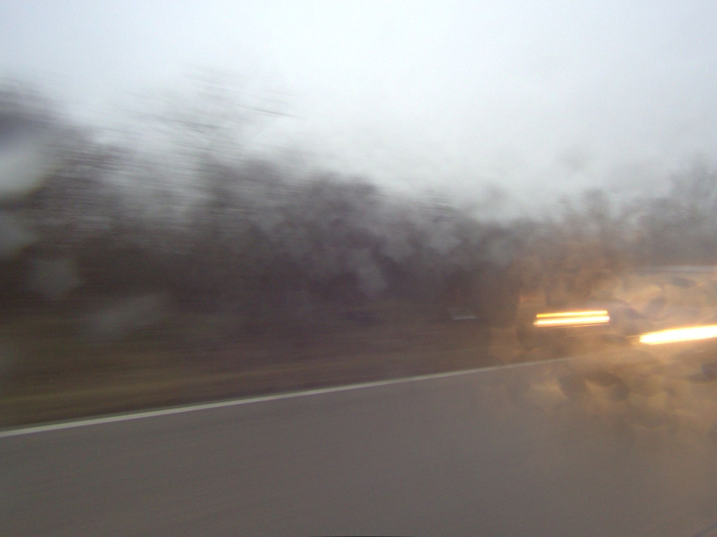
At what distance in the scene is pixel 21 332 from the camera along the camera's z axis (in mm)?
7008

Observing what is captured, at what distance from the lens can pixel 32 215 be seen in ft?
29.7

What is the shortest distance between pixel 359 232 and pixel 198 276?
3.74 meters

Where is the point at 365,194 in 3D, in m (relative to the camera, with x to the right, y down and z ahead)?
(0.21, -1.92, 11.94)

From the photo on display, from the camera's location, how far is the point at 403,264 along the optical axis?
1168cm

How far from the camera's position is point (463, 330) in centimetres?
1057

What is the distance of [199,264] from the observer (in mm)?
9663

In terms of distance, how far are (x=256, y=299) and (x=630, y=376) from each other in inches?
274

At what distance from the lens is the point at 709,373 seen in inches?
221

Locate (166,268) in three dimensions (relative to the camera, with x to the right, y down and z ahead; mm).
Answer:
(-3846, 10, 8936)

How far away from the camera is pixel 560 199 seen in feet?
73.4

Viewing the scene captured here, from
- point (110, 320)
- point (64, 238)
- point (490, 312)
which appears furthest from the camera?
point (490, 312)

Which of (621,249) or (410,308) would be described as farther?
(621,249)

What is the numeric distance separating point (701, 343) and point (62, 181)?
1075 centimetres

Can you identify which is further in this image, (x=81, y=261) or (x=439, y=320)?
(x=439, y=320)

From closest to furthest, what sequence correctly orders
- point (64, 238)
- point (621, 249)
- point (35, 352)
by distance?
point (35, 352)
point (64, 238)
point (621, 249)

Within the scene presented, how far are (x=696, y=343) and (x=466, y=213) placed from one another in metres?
10.2

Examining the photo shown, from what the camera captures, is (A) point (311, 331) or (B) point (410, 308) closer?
(A) point (311, 331)

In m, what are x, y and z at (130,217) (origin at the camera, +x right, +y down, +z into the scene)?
(-4.46, -0.96, 8.70)

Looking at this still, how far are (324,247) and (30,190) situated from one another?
576 centimetres

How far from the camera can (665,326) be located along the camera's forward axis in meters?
5.99

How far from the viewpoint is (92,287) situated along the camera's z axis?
8.31m

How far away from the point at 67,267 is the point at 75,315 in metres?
1.30
